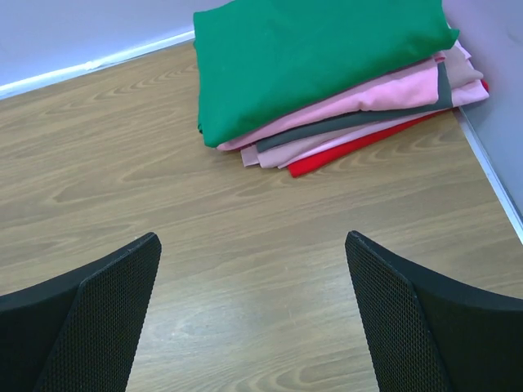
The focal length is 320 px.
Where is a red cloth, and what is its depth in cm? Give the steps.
Pixel: (316, 161)
Edge pixels: (290, 172), (440, 112)
Size in pixels = sqrt((440 - 290)^2 + (172 - 112)^2) = 162 px
True size ≈ 20.0 cm
Distance = focal length * true size / size in pixels = 320 * 20.0 / 162 = 39.5 cm
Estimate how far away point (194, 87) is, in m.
0.491
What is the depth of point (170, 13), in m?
0.515
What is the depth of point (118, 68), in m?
0.544
